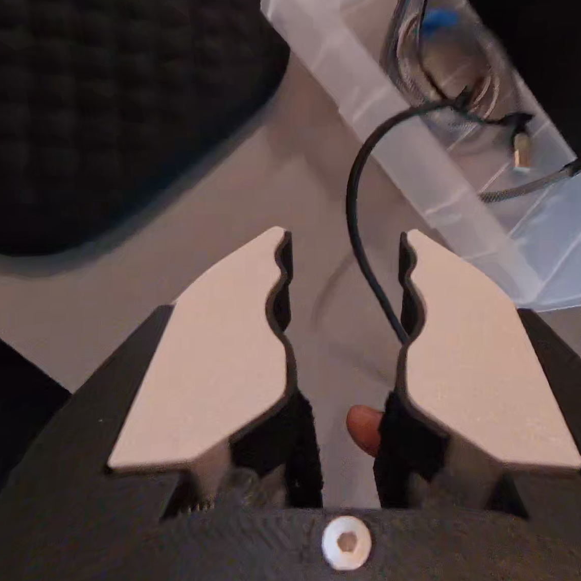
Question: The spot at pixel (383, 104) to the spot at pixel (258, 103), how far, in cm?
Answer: 6.5 cm

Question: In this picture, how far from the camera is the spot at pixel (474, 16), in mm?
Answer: 256 mm

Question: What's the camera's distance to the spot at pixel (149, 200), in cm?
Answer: 19.8 cm

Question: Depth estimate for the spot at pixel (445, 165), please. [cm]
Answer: 18.4 cm

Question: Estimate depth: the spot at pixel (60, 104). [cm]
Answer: 17.7 cm

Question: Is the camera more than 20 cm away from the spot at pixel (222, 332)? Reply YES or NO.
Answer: NO

